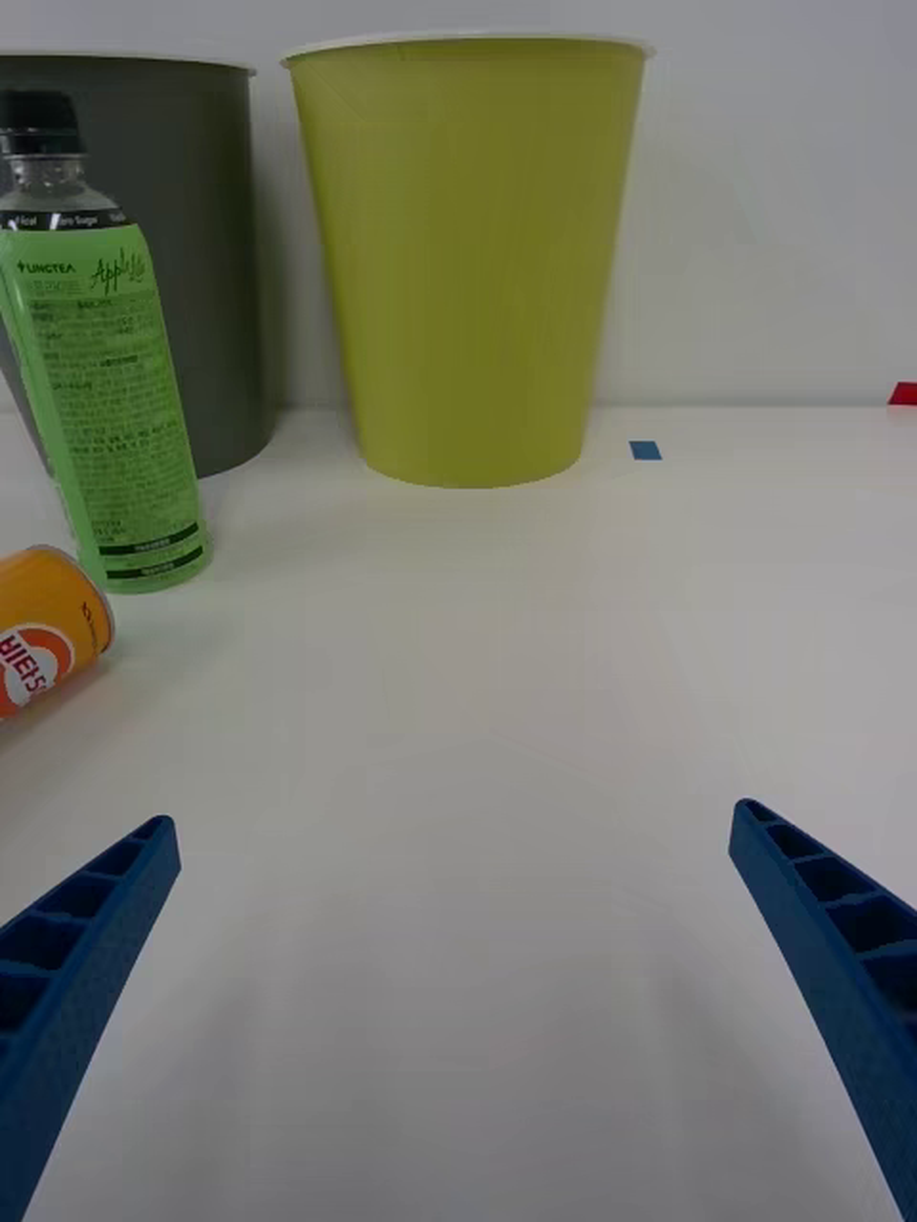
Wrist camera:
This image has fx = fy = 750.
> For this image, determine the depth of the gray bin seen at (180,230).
About 42.1 cm.
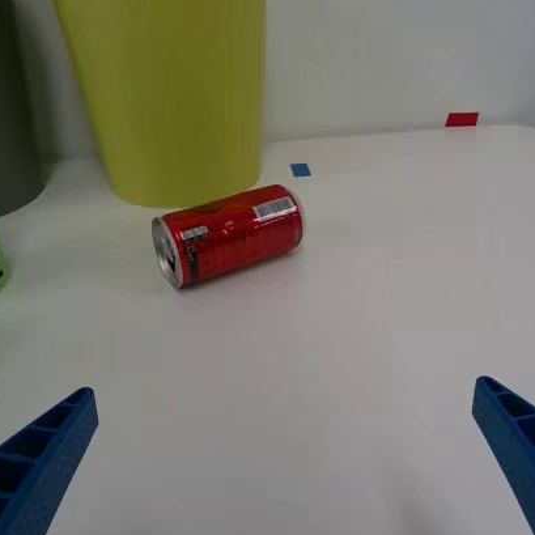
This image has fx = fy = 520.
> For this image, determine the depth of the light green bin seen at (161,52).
About 41.4 cm.
